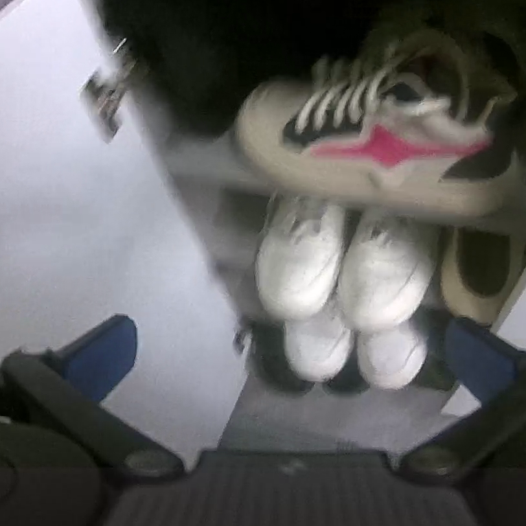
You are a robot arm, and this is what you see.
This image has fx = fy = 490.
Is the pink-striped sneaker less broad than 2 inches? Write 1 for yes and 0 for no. 0
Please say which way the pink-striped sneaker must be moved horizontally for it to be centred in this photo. left
